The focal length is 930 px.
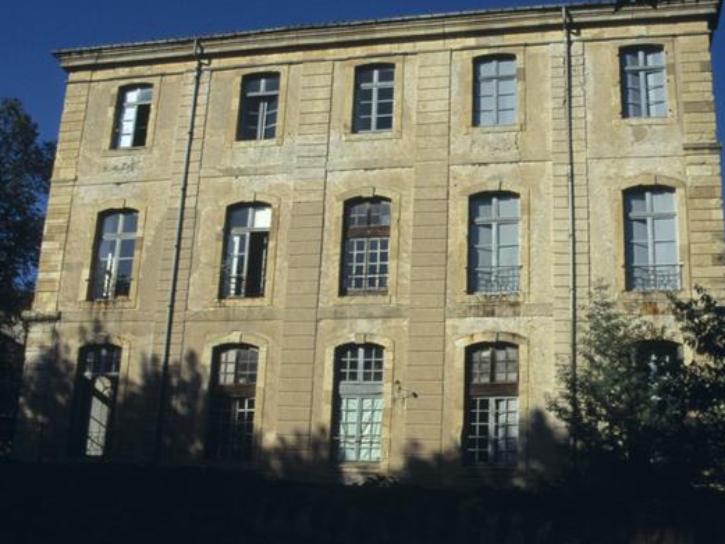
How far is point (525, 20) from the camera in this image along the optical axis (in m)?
19.8

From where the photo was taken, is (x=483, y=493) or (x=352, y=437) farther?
(x=352, y=437)

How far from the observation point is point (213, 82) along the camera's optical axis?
21.3 metres

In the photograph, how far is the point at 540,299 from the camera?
1785 cm

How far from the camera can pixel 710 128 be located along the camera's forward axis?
60.4ft

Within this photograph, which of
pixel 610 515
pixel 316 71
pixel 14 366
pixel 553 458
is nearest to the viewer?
pixel 610 515

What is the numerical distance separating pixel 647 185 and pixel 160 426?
10896 mm

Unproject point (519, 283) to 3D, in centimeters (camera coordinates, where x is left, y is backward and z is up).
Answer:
(-309, -1819, -22)

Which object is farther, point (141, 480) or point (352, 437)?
point (352, 437)

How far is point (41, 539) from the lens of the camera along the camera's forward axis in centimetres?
1177

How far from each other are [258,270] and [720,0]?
11020 millimetres

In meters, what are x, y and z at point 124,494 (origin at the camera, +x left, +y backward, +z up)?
(3.03, -11.78, -2.84)

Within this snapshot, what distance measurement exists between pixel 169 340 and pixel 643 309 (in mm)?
9568

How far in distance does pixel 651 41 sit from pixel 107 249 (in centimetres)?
1254

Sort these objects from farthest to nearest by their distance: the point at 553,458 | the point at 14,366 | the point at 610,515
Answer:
the point at 14,366
the point at 553,458
the point at 610,515

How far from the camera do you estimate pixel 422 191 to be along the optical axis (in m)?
19.2

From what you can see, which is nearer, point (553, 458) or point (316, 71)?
point (553, 458)

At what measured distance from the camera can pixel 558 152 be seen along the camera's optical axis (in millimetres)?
18820

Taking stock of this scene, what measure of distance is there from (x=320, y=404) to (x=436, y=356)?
2.47m

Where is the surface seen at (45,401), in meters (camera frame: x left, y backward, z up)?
(6.81, -19.90, -2.78)

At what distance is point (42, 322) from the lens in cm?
2046

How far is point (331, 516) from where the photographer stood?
1095 cm

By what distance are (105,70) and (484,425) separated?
12300 mm
